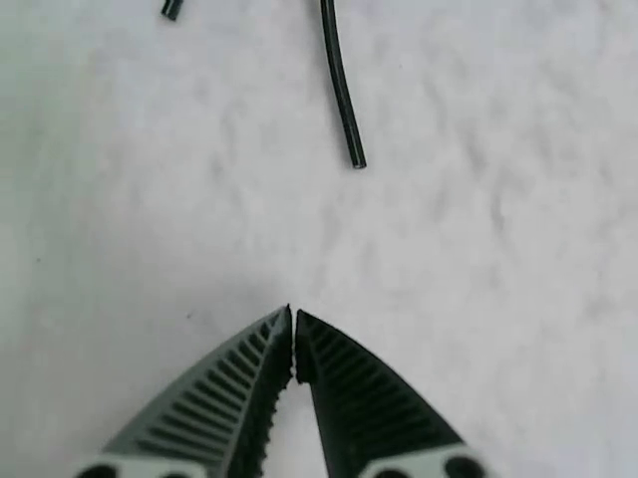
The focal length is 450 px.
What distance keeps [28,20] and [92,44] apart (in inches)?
1.07

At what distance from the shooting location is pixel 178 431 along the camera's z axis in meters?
0.085

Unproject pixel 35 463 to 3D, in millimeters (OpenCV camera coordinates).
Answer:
(-100, 84, 164)

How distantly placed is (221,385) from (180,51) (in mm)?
132

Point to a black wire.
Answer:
[344, 109]

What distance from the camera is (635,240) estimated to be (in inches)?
6.89

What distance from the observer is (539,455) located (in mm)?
167

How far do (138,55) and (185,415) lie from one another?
0.141m

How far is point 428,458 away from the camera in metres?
0.080

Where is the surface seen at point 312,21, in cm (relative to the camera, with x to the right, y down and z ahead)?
(0.1, -8.2, 17.6)

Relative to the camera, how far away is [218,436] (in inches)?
3.36

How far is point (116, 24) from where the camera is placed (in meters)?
0.175

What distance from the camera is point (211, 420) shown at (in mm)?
88

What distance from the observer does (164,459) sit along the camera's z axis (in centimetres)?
7.8
